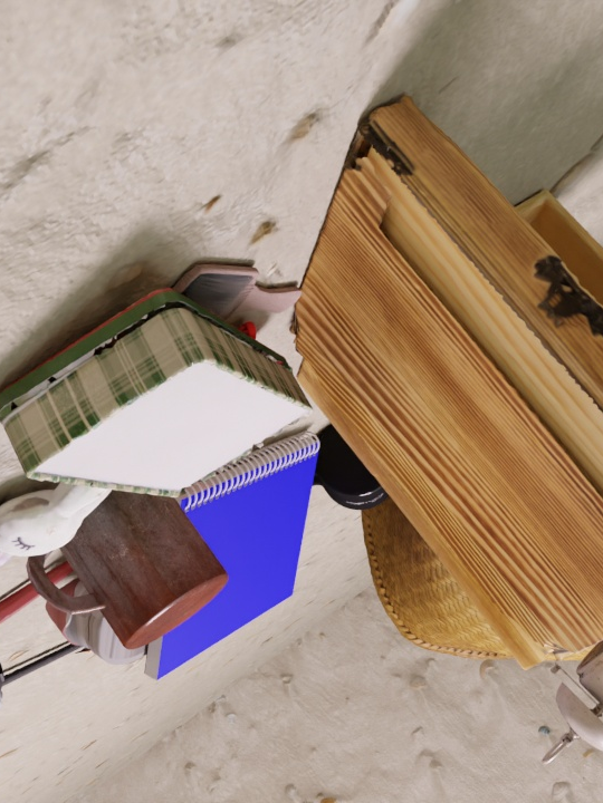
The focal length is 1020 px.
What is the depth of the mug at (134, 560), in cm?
70.9
